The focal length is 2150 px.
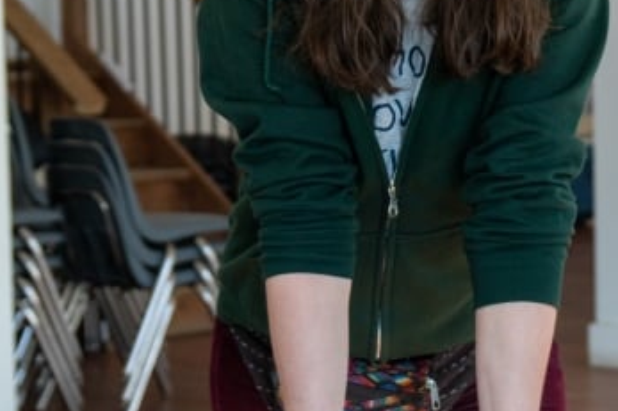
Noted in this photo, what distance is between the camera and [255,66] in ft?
6.64

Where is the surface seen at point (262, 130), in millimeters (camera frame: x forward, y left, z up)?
(2023, 44, 70)

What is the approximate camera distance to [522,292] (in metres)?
2.01

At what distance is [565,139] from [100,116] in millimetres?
7139

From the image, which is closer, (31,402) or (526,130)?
(526,130)

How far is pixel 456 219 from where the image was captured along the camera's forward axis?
217cm

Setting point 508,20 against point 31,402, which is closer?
point 508,20

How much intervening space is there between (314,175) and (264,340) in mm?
265

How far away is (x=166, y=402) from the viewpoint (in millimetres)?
6638

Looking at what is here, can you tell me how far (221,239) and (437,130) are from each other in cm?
562

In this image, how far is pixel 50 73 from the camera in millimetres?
8213

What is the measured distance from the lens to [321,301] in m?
2.01

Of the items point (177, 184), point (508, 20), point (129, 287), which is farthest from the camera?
point (177, 184)

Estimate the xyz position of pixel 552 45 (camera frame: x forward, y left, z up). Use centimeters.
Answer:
(204, -23, 15)

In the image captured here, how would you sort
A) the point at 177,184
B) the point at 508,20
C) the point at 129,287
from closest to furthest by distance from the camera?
the point at 508,20, the point at 129,287, the point at 177,184

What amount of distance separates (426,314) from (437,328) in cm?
2

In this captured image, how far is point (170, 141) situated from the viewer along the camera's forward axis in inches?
348

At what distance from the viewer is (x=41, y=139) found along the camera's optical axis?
795 cm

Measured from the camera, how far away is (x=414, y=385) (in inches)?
86.9

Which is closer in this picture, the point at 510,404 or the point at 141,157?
the point at 510,404

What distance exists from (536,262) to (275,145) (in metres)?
0.27

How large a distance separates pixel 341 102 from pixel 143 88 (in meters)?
7.90

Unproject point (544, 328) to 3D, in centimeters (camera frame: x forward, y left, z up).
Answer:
(203, -22, -12)
